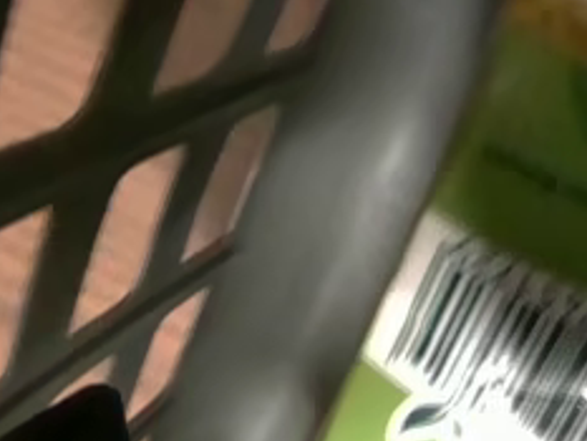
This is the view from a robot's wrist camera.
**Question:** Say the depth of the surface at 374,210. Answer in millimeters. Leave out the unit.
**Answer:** 137

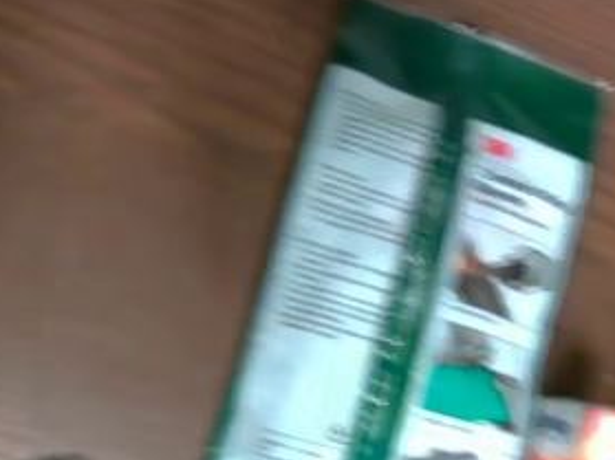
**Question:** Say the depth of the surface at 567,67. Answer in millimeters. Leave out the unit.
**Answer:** 351

